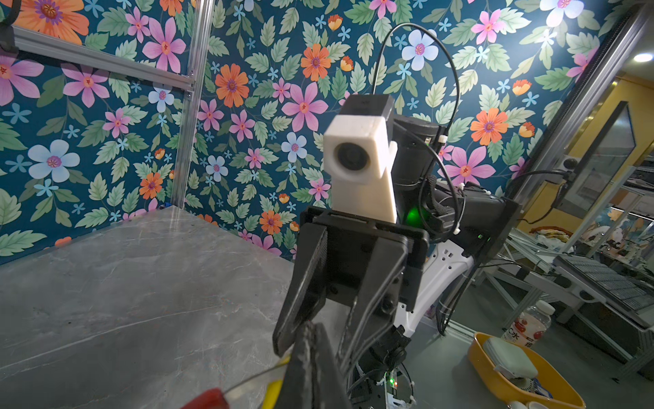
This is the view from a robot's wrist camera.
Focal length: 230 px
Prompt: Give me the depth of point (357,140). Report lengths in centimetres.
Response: I'd estimate 11.9 cm.

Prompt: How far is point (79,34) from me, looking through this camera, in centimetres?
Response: It's roughly 45.2 cm from the lens.

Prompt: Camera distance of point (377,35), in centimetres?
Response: The camera is 61.5 cm from point (377,35).

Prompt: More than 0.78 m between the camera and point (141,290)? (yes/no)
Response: No

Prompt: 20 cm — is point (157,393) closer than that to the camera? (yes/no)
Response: No

